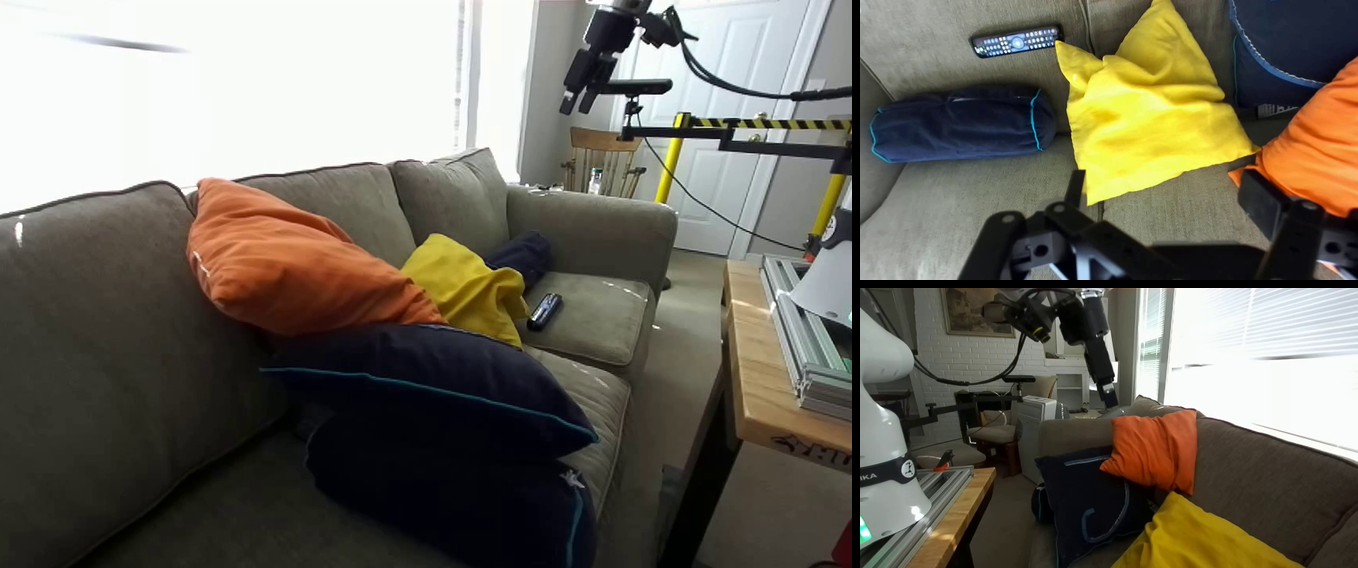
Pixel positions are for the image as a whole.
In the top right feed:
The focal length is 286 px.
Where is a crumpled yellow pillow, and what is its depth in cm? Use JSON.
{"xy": [1148, 116], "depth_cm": 56.6}
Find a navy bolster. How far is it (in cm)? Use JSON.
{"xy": [961, 125], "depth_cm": 68.3}
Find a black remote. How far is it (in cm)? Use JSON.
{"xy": [1015, 41], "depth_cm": 65.9}
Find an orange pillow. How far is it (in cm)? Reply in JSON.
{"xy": [1319, 148], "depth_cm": 49.8}
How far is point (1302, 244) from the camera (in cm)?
8.6
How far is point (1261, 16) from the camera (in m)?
0.515
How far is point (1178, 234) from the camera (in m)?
0.640
